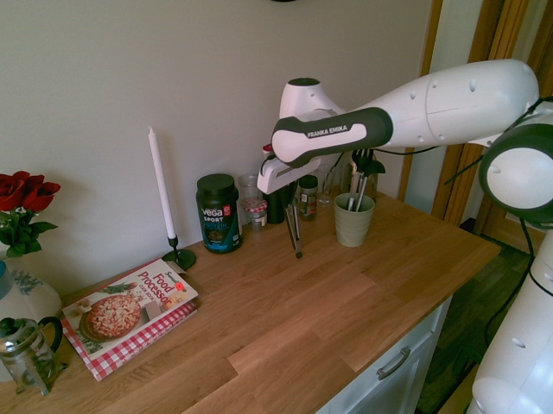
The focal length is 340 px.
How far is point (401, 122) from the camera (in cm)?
50.4
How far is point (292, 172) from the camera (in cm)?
84.1
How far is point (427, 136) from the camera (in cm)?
49.9
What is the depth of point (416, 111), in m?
0.49
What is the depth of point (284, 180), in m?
0.84
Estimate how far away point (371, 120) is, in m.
0.51
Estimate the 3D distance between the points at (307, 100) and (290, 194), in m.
0.28
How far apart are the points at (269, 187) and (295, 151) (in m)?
0.19
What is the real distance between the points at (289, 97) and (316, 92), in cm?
5.6
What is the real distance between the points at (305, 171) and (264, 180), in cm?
13.3
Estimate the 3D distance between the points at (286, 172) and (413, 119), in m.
0.38
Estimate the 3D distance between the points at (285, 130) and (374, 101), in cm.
17.1
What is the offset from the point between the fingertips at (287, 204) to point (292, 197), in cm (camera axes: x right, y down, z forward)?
1.3, -2.1, -2.4
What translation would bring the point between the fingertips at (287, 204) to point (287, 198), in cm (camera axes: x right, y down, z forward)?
-0.1, -1.6, -3.4
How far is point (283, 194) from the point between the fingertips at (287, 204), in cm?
4.3
